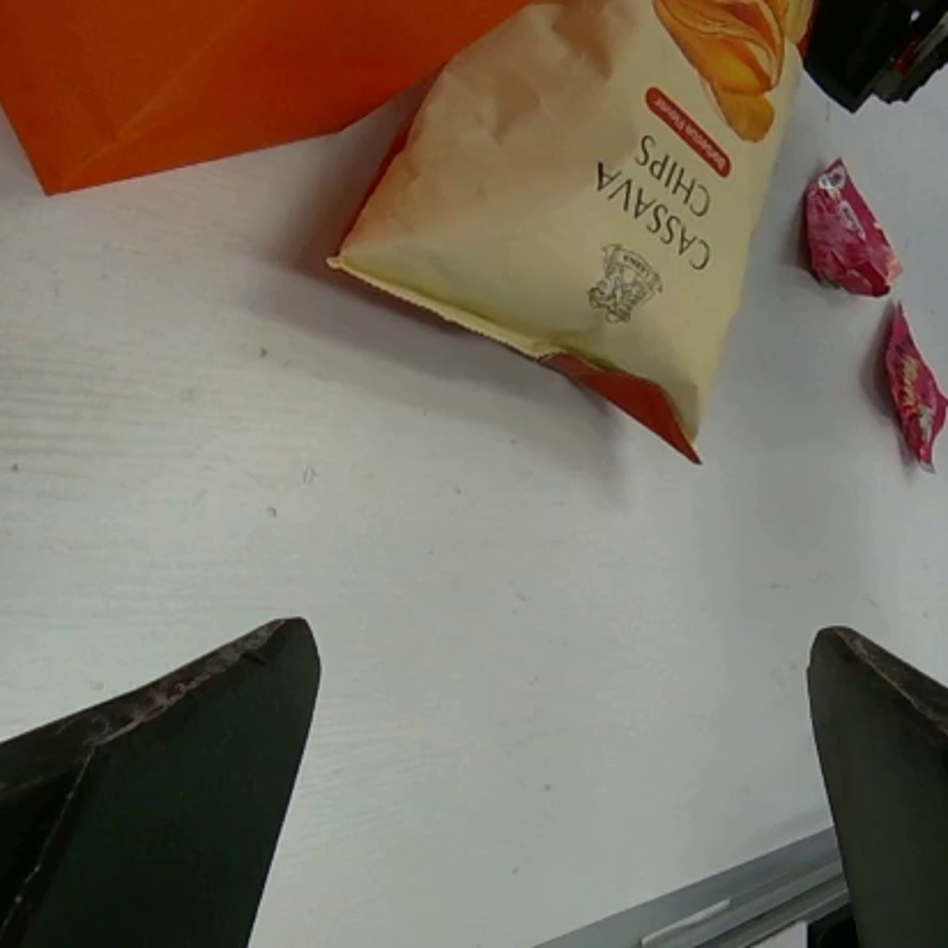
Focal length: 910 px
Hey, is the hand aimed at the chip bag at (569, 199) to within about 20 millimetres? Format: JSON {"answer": false}
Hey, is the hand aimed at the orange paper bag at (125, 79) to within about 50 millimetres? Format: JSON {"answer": false}
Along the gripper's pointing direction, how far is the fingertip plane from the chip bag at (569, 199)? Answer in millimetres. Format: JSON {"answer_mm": 214}
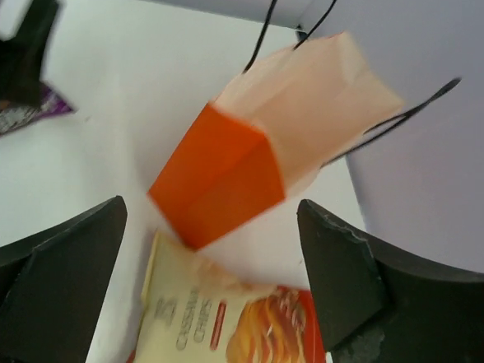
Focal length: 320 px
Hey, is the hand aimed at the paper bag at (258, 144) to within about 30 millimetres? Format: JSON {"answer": false}
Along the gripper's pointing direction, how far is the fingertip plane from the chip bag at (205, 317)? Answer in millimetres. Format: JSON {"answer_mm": 19}
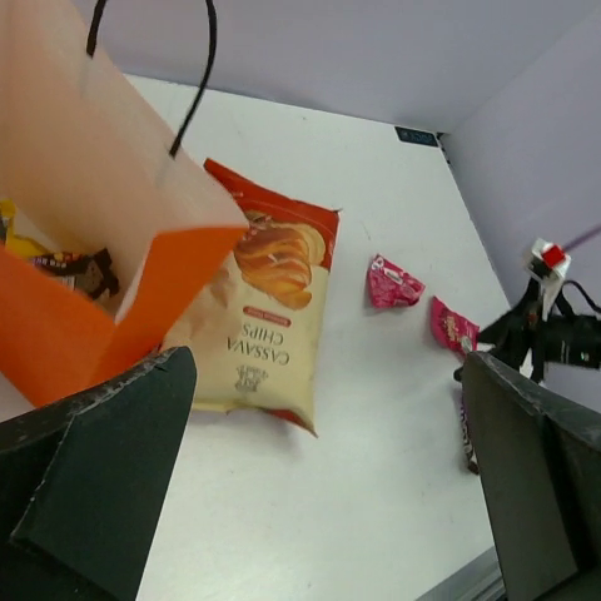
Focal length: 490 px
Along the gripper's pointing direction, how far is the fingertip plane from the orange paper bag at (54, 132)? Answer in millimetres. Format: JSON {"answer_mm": 238}
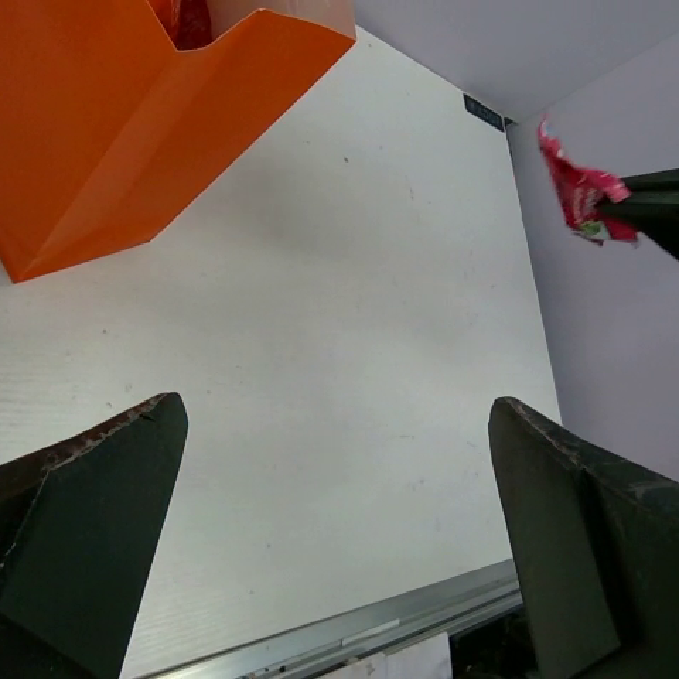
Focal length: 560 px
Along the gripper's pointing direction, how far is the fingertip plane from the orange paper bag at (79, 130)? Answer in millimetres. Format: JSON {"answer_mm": 158}
